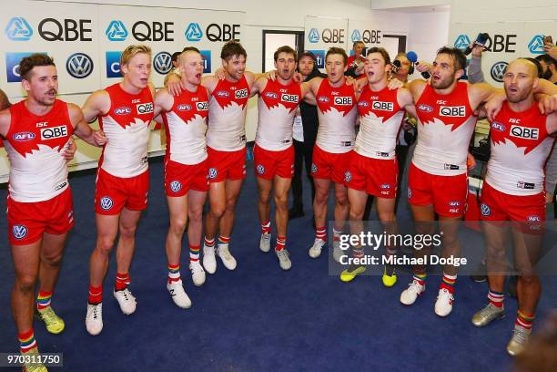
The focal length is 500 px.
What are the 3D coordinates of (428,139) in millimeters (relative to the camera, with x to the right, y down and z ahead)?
(1092, -342, 3660)

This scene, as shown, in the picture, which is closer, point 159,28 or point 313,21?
point 159,28

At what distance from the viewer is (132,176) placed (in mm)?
3443

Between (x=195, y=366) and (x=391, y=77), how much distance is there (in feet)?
9.85

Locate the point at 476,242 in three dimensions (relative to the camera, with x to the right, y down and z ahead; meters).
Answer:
(2.03, 0.58, 5.16)

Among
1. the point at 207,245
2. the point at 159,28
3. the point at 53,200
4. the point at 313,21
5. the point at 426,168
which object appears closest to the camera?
the point at 53,200

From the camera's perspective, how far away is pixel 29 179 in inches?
115

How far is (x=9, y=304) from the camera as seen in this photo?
3.81m

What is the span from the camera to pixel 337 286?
4258 millimetres

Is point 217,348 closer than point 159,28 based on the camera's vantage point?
Yes

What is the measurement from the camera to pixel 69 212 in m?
3.18

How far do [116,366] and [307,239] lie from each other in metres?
2.53

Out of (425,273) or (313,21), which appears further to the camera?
(313,21)

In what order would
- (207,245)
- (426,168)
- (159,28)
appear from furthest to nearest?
(159,28) > (207,245) > (426,168)

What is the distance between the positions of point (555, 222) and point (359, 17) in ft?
25.5

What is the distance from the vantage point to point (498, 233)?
3459mm

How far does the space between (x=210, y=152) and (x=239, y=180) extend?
387mm

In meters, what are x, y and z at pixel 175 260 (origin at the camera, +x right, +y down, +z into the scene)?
(-0.81, 0.58, 3.91)

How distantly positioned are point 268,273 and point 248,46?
5.85m

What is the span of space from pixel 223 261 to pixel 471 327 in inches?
84.4

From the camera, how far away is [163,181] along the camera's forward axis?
7285 mm

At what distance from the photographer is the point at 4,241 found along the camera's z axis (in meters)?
4.95

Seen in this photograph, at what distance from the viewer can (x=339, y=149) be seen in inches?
171
